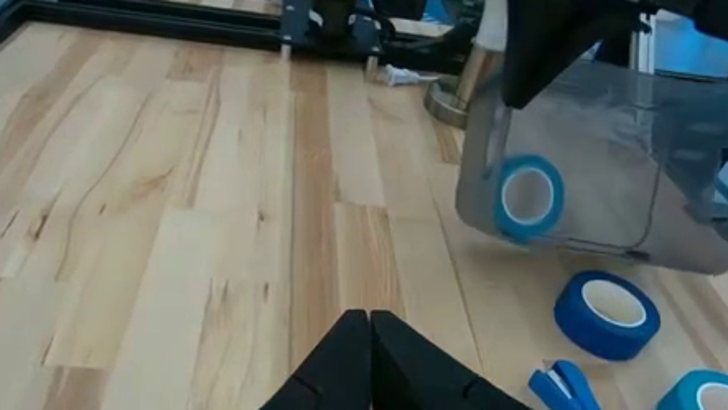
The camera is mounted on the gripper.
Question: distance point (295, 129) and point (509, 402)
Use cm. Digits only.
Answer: 48

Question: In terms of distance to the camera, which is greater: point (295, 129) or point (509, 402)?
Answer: point (295, 129)

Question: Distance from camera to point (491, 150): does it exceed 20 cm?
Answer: Yes

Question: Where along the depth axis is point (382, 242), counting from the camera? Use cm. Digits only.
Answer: 41

